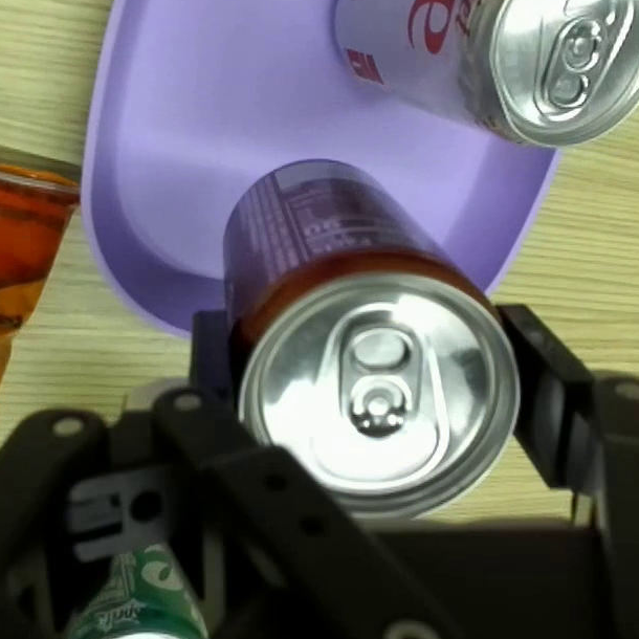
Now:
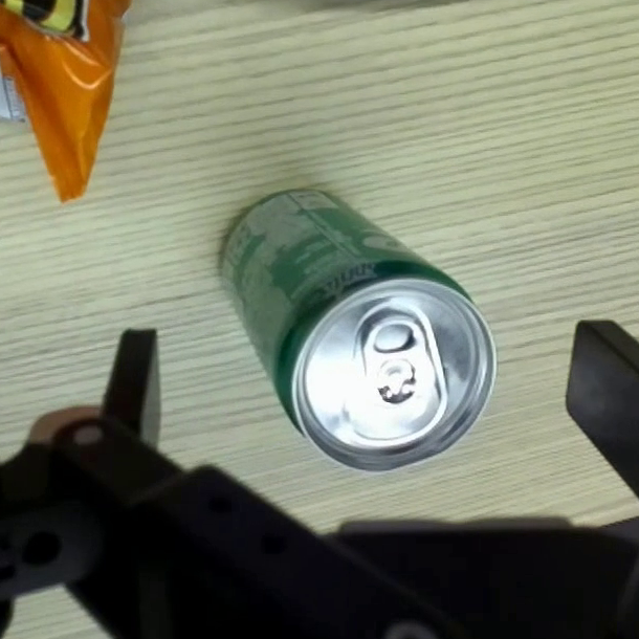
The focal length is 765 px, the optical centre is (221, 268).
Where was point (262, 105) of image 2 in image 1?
[109, 386]
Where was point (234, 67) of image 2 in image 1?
[94, 356]
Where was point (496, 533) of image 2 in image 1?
on the gripper
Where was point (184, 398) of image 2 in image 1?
out of view
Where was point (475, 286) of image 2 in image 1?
hidden
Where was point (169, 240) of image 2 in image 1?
hidden
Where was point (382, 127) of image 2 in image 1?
hidden
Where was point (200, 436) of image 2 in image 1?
out of view
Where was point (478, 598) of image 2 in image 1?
on the gripper
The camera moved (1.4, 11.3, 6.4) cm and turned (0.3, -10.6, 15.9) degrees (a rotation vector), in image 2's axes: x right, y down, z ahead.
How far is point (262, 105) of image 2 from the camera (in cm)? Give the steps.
Same point in image 1: (109, 386)
Lens distortion: small
Without the rotation = (109, 386) rotated by (-0.3, 10.6, -15.9) degrees = (286, 396)
Parallax in y = 396 - 105 = 291 px
Pixels from centre = 396 - 268 = 128 px
Depth = (focal length * move down - pixels from centre * move ahead) / parallax = (765 * 11.3 - 128 * 6.4) / 291 = (8644.5 - 819.2) / 291 = 7825.3 / 291 = 26.9 cm
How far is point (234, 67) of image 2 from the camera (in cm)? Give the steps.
Same point in image 1: (94, 356)
Lens distortion: small
Without the rotation = (94, 356) rotated by (-0.3, 10.6, -15.9) degrees = (264, 371)
Parallax in y = 371 - 67 = 304 px
Pixels from centre = 371 - 268 = 103 px
Depth = (focal length * move down - pixels from centre * move ahead) / parallax = (765 * 11.3 - 103 * 6.4) / 304 = (8644.5 - 659.2) / 304 = 7985.3 / 304 = 26.3 cm
